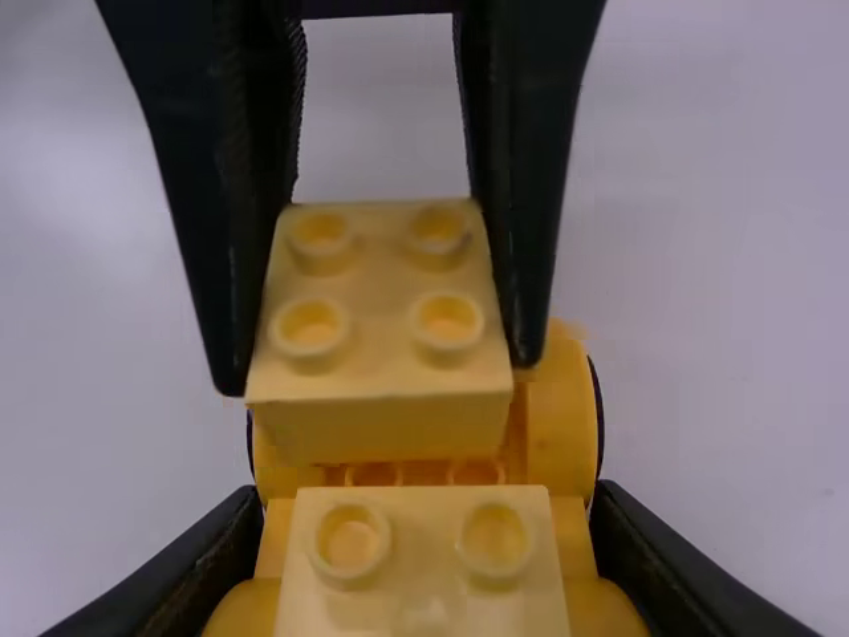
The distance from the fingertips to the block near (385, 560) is 0.037 m.
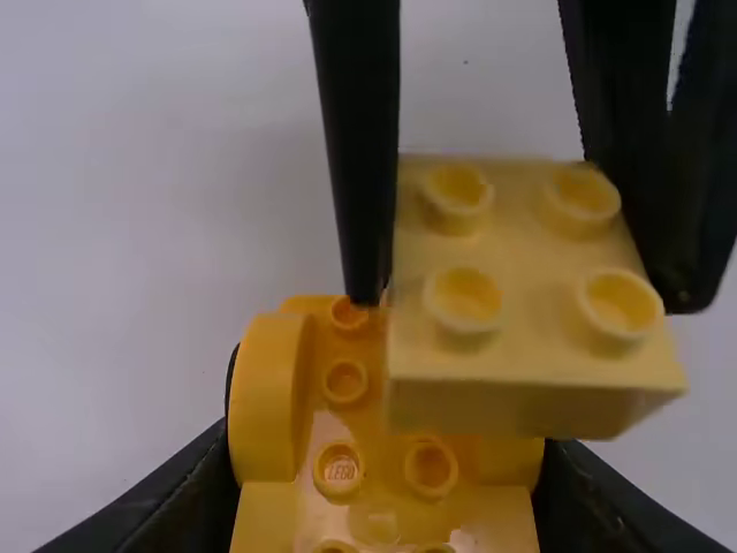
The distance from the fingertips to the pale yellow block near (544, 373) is 0.055 m.
